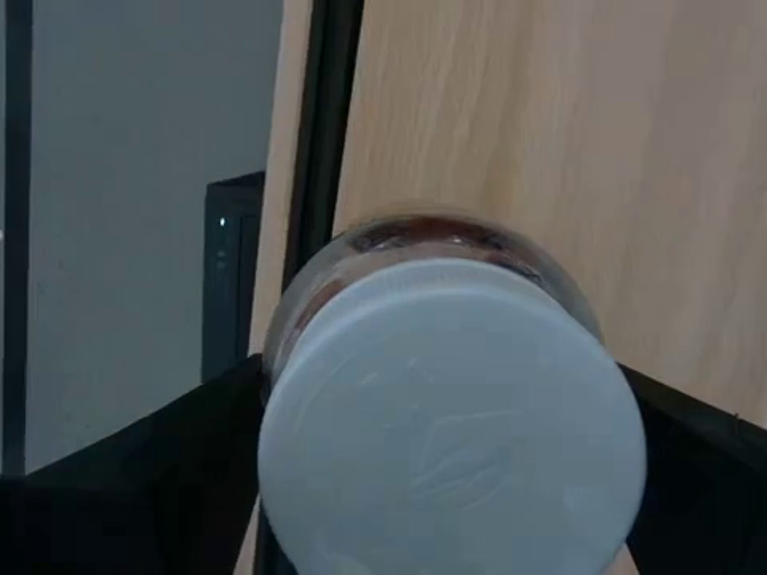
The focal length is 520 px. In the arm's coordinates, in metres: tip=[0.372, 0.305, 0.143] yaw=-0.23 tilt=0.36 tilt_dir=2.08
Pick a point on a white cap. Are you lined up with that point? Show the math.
White cap: at (453, 444)
Going straight down, the gripper lands at: (434, 382)
Gap right in the picture ≈ 0.010 m
Gap up in the picture ≈ 0.002 m
Picture right, in the arm's axes = (cos(yaw), sin(yaw)) = (cos(-0.23), sin(-0.23)) = (0.974, -0.228)
Picture up, in the arm's axes = (-sin(yaw), cos(yaw)) = (0.228, 0.974)
Move = gap right × picture right + gap up × picture up = 0.010 × (0.974, -0.228) + 0.002 × (0.228, 0.974) = (0.010, 0.000) m
Goal = tip + move = (0.372, 0.305) + (0.010, 0.000) = (0.382, 0.305) m
Distance to move = √(0.010² + 0.000²) = 0.010 m
Lined up (within 0.02 m)? 0.010 < 0.02, so yes
